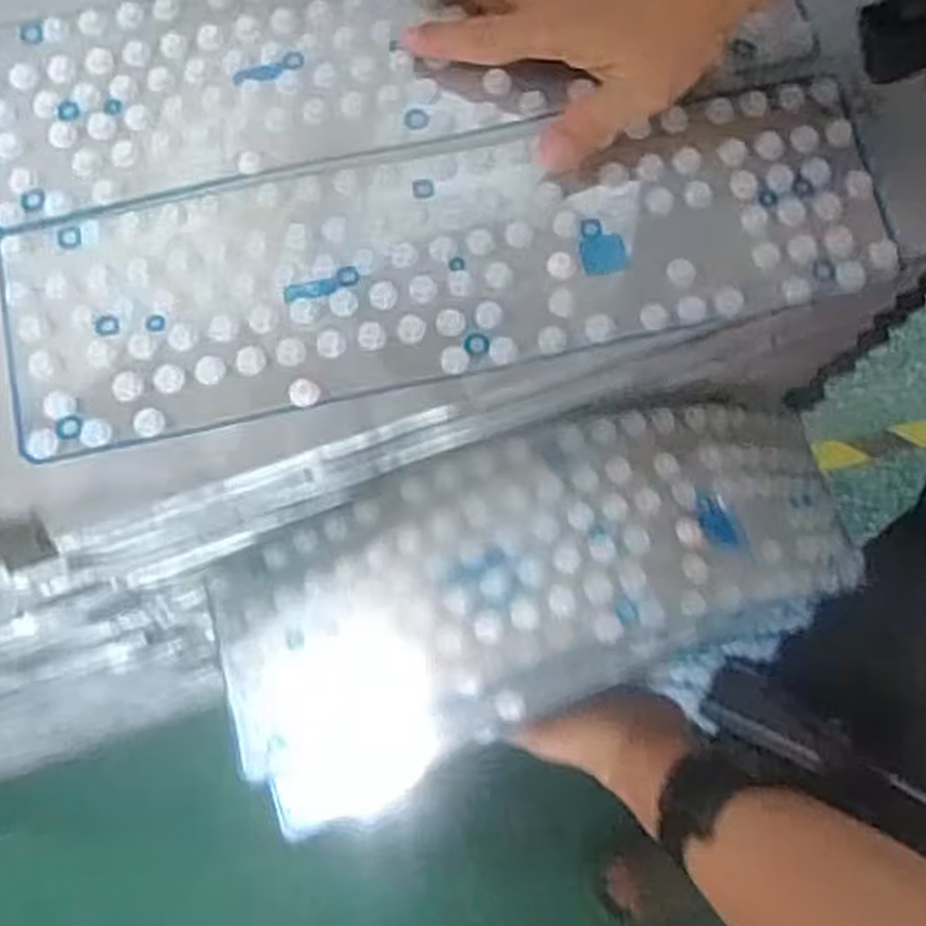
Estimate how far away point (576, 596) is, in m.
0.483
